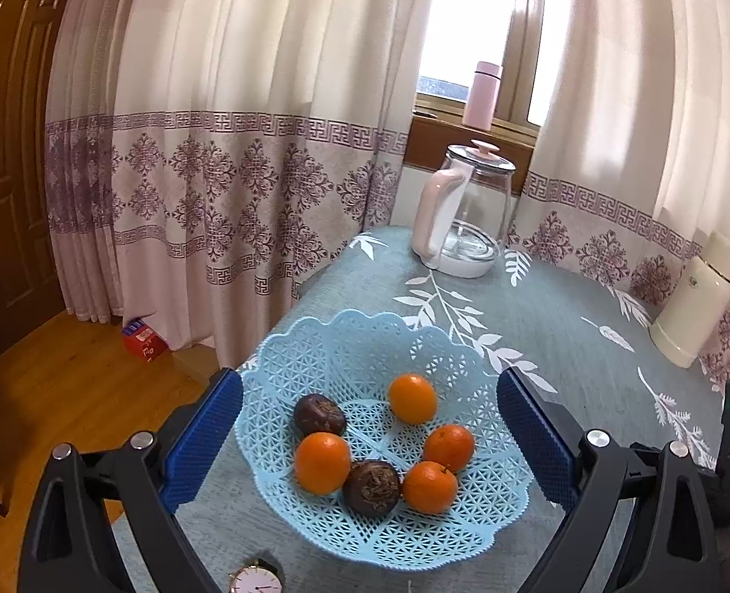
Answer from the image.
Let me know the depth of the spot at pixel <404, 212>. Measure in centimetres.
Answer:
approximately 73.7 cm
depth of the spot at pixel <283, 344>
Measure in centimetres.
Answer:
approximately 24.2 cm
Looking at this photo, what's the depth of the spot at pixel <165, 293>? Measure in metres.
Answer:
approximately 1.016 m
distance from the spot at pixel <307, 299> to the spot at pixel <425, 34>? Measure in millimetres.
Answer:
approximately 584 mm
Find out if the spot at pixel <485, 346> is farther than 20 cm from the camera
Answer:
yes
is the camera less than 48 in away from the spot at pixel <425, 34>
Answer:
yes
